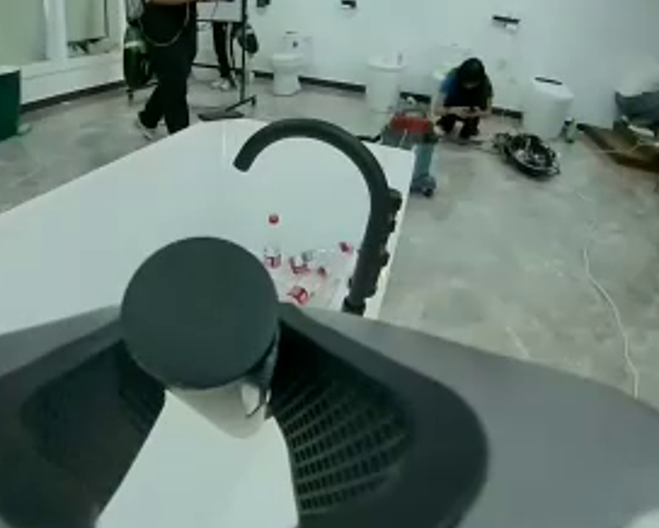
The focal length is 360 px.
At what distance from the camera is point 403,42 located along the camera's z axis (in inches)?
152.25

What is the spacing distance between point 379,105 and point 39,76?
139.59 inches

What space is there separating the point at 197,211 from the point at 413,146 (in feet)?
4.42

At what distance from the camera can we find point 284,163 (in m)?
1.23

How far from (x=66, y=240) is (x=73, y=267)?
0.238ft

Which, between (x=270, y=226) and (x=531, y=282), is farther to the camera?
(x=531, y=282)

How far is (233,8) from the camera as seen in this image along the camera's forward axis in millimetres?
2649

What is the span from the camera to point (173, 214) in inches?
43.43

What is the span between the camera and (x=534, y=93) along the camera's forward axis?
3.42m

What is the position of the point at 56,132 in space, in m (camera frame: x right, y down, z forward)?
(-2.213, -0.952, 2.323)

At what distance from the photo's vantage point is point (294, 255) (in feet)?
4.21

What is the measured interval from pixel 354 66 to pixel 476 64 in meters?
1.97

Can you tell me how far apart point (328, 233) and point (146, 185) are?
610mm

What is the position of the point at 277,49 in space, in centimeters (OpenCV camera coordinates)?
(-55.9, -263.4, 401.7)

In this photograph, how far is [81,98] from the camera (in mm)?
3040

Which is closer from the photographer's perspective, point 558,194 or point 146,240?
point 146,240

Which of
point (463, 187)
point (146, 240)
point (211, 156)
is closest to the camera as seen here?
point (146, 240)

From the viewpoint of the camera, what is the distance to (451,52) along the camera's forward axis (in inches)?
138.06

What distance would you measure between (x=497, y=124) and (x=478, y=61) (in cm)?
131.6

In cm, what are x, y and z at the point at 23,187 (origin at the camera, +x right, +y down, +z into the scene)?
(-176.7, -32.2, 165.4)

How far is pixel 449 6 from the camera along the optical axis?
3493 mm

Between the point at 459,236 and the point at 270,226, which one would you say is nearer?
the point at 270,226

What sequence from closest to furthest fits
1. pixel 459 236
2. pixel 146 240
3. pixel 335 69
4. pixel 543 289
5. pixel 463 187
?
1. pixel 146 240
2. pixel 543 289
3. pixel 459 236
4. pixel 463 187
5. pixel 335 69
